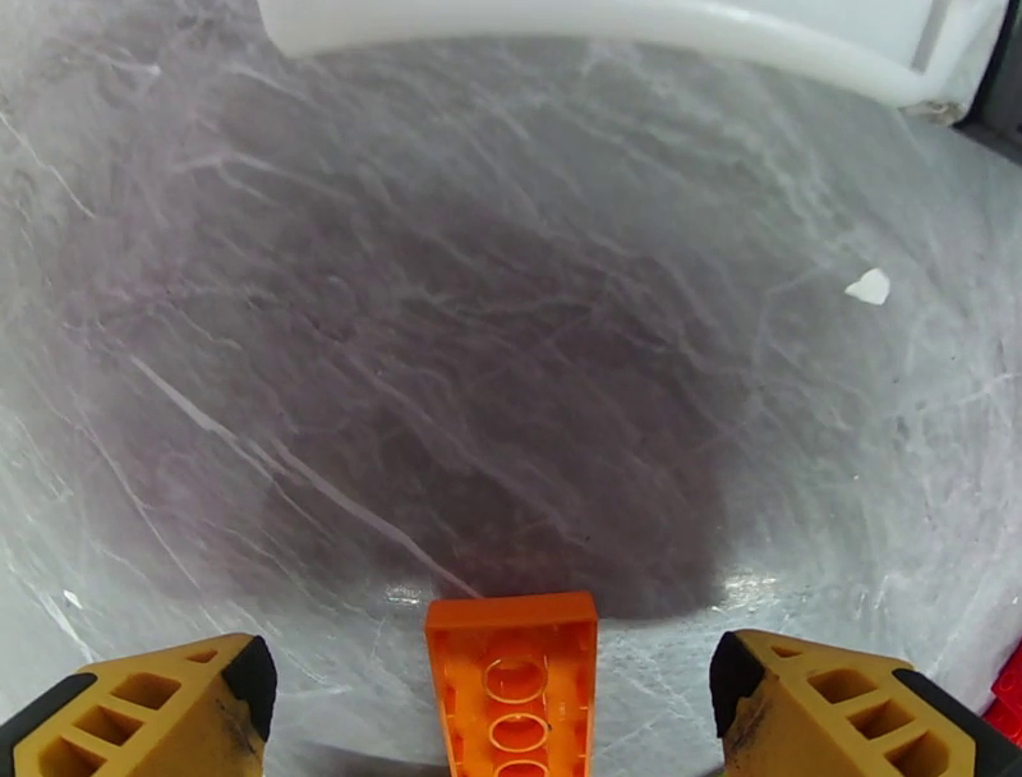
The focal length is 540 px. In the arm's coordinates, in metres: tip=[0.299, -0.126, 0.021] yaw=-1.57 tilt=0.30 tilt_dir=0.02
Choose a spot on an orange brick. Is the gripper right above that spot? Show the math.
Orange brick: pixel (519, 677)
Going straight down, the gripper lands at: (508, 660)
Offset right in the image ≈ 0.002 m
Offset up in the image ≈ -0.005 m
Image right, in the arm's axes = (cos(yaw), sin(yaw)) = (cos(-1.57), sin(-1.57)) = (0.001, -1.000)
Image up, in the arm's axes = (-sin(yaw), cos(yaw)) = (1.000, 0.001)
Move = offset right × image right + offset up × image up = 0.002 × (0.001, -1.000) + (-0.005) × (1.000, 0.001) = (-0.005, -0.002) m
Target = tip + move = (0.299, -0.126) + (-0.005, -0.002) = (0.294, -0.128) m
Distance to move = √((-0.005)² + (-0.002)²) = 0.005 m
Lined up (within 0.02 m)? 0.005 < 0.02, so yes
